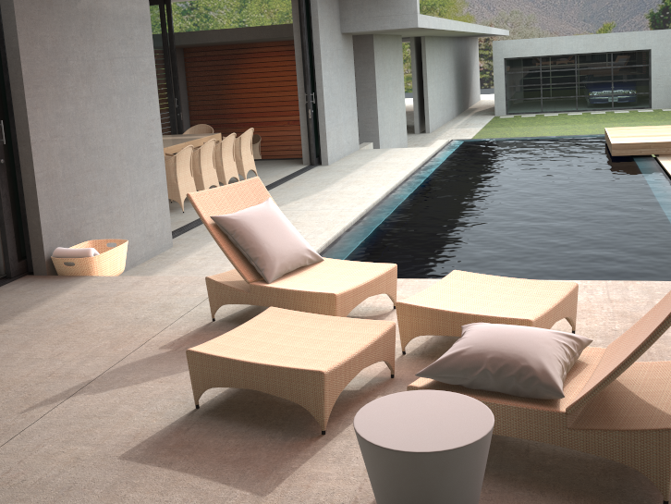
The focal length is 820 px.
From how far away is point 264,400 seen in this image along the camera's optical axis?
13.2 ft

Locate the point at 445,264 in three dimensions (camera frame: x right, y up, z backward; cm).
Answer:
(100, -11, -746)

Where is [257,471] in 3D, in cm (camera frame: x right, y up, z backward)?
(-31, -87, -337)

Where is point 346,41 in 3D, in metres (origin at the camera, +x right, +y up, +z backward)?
(0.21, 4.11, -15.67)

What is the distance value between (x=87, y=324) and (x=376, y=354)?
7.63 ft

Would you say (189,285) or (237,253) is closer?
(237,253)

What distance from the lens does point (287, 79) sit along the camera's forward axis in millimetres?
18975

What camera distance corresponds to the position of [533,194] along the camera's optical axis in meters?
10.5

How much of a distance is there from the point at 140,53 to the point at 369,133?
1070 cm

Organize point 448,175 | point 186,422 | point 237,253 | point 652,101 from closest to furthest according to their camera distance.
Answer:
1. point 186,422
2. point 237,253
3. point 448,175
4. point 652,101

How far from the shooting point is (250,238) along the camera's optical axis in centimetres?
511

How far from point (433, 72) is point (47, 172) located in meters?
20.5

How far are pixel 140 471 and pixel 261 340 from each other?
2.90 ft

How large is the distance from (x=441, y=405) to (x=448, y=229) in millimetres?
6025

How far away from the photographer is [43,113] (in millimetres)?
6667

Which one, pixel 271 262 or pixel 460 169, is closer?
pixel 271 262

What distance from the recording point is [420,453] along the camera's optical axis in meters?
2.60

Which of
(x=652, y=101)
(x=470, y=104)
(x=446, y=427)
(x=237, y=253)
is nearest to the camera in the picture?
(x=446, y=427)

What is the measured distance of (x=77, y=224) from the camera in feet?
23.5

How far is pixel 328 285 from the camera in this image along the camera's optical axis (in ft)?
16.1

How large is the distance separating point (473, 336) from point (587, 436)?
0.62 meters

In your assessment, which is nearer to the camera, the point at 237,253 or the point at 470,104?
the point at 237,253

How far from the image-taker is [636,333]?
333 centimetres
